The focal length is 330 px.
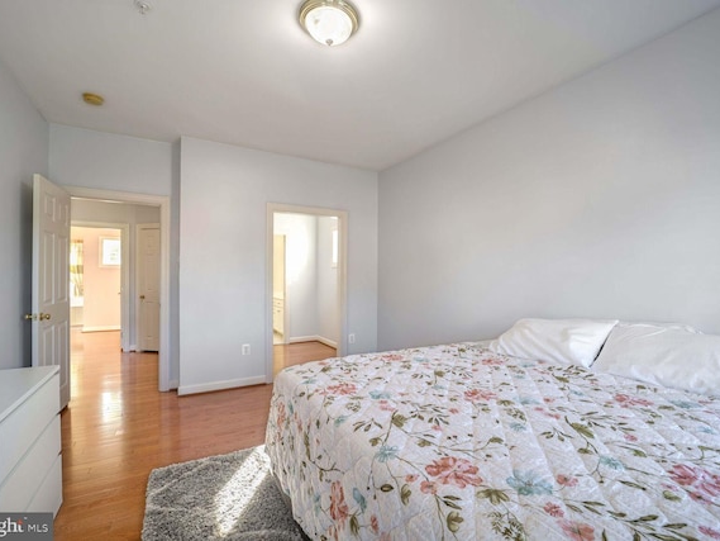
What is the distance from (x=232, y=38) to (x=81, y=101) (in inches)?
66.1

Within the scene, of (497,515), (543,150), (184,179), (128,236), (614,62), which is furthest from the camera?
(128,236)

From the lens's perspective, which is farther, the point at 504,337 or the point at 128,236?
the point at 128,236

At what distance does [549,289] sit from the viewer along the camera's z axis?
7.87 feet

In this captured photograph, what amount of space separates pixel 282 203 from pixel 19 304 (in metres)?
2.34

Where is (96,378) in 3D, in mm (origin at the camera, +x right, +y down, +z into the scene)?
(-3087, 1267, 4026)

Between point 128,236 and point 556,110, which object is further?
point 128,236

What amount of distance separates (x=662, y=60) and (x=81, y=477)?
4.17m

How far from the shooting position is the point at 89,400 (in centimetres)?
329

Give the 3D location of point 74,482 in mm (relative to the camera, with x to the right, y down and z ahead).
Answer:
(-1658, 1230, 1994)

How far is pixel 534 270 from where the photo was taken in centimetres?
251

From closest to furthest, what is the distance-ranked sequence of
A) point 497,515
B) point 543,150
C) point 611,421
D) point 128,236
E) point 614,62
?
point 497,515 → point 611,421 → point 614,62 → point 543,150 → point 128,236

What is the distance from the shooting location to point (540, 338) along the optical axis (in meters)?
2.00

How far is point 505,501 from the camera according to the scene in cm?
74

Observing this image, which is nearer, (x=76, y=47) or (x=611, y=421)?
(x=611, y=421)

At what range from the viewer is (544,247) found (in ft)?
7.99

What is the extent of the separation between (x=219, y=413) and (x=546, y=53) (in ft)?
12.0

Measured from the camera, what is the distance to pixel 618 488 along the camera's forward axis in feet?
2.52

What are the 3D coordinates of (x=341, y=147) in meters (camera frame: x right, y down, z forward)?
(-0.20, -1.34, 3.64)

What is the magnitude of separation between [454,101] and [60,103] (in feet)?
10.4

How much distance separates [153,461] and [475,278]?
2781 millimetres

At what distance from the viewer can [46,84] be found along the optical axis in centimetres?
250

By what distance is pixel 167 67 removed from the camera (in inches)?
89.0
